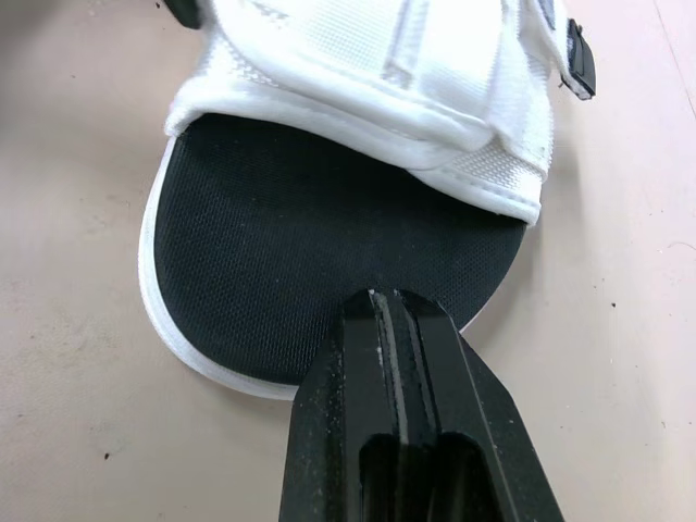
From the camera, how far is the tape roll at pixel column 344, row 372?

No tape roll in view, so I can't say.

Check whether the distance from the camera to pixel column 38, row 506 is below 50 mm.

No.

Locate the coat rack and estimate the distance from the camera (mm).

This photo doesn't show any coat rack.

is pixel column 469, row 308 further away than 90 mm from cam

Yes.

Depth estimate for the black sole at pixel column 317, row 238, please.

98 mm.

